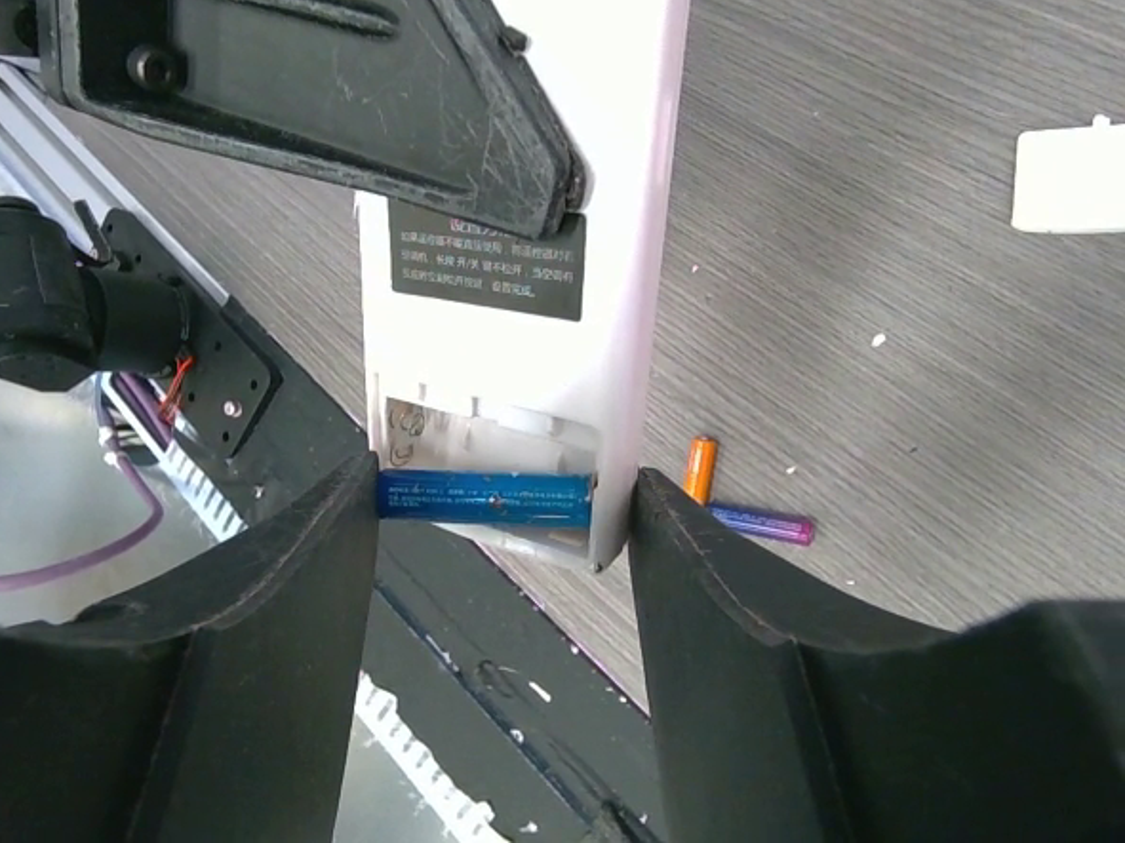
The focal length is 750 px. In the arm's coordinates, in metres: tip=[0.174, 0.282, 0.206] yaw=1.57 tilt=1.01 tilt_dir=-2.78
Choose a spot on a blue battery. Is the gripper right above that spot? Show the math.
Blue battery: at (492, 499)
Where the gripper would land: (504, 475)
Error right in the picture: about 0.006 m
Error up in the picture: about -0.003 m
Picture right, in the arm's axes = (cos(yaw), sin(yaw)) = (cos(1.57), sin(1.57)) = (0.001, 1.000)
Picture up, in the arm's axes = (-sin(yaw), cos(yaw)) = (-1.000, 0.001)
Move = error right * picture right + error up * picture up = 0.006 * (0.001, 1.000) + (-0.003) * (-1.000, 0.001) = (0.003, 0.006) m
New position = tip + move = (0.174, 0.282) + (0.003, 0.006) = (0.177, 0.288) m
Length of the move = sqrt(0.003^2 + 0.006^2) = 0.007 m
Lined up (within 0.02 m)? 0.007 < 0.02, so yes
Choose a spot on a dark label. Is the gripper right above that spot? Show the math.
Dark label: at (459, 261)
Where the gripper would land: (504, 475)
Error right in the picture: about 0.007 m, after correcting for the viewing angle (in raw pixels, the point is left of the landing spot)
Error up in the picture: about 0.037 m
Picture right, in the arm's axes = (cos(yaw), sin(yaw)) = (cos(1.57), sin(1.57)) = (0.001, 1.000)
Picture up, in the arm's axes = (-sin(yaw), cos(yaw)) = (-1.000, 0.001)
Move = error right * picture right + error up * picture up = 0.007 * (0.001, 1.000) + 0.037 * (-1.000, 0.001) = (-0.037, 0.007) m
New position = tip + move = (0.174, 0.282) + (-0.037, 0.007) = (0.137, 0.289) m
Length of the move = sqrt((-0.037)^2 + 0.007^2) = 0.038 m
Lined up (within 0.02 m)? 0.038 >= 0.02, so no
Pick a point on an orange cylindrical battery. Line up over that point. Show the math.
Orange cylindrical battery: at (703, 451)
Where the gripper would land: (504, 475)
Error right in the picture: about -0.011 m, after correcting for the viewing angle (in raw pixels, the point is right of the landing spot)
Error up in the picture: about -0.004 m
Picture right, in the arm's axes = (cos(yaw), sin(yaw)) = (cos(1.57), sin(1.57)) = (0.001, 1.000)
Picture up, in the arm's axes = (-sin(yaw), cos(yaw)) = (-1.000, 0.001)
Move = error right * picture right + error up * picture up = -0.011 * (0.001, 1.000) + (-0.004) * (-1.000, 0.001) = (0.004, -0.011) m
New position = tip + move = (0.174, 0.282) + (0.004, -0.011) = (0.178, 0.271) m
Length of the move = sqrt(0.004^2 + (-0.011)^2) = 0.012 m
Already lined up (within 0.02 m)? 0.012 < 0.02, so yes
